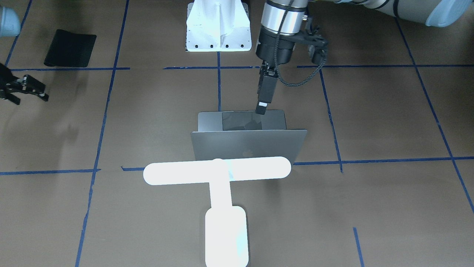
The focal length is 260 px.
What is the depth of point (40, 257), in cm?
70.7
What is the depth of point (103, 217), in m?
0.755
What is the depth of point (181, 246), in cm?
73.5
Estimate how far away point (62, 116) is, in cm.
88.1
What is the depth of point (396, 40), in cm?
110.0
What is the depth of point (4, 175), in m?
0.791
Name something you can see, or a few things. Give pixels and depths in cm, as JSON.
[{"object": "black mouse pad", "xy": [67, 49], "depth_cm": 99.7}, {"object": "white desk lamp", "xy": [226, 242], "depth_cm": 42.4}]
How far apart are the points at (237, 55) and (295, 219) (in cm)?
65.1
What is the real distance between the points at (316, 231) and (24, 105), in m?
1.063
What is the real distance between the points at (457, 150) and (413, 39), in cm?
51.7
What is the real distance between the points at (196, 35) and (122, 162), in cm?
57.8
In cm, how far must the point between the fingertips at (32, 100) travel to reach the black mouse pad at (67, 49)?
31.7
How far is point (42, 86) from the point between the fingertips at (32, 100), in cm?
8.9
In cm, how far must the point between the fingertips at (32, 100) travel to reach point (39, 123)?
12.2
